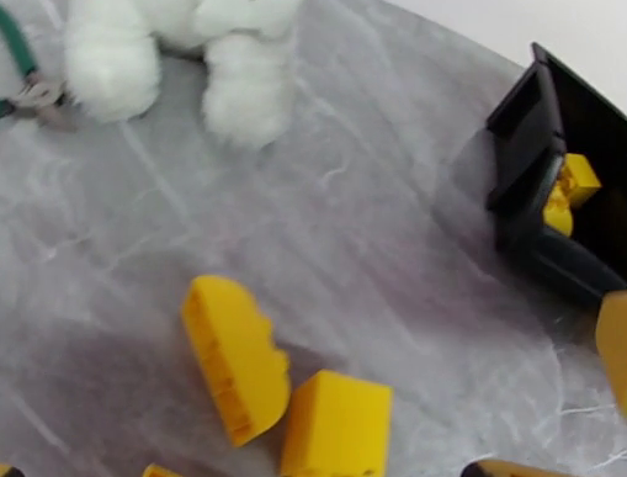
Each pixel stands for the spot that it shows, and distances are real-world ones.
- line length pixel (315, 276) to pixel (478, 3): 36.1 centimetres.
- further back: pixel (350, 312) or pixel (547, 349): Pixel (547, 349).
- camera depth of pixel (618, 54): 47.8 centimetres.
- which farther pixel (315, 276) or pixel (377, 154): Pixel (377, 154).
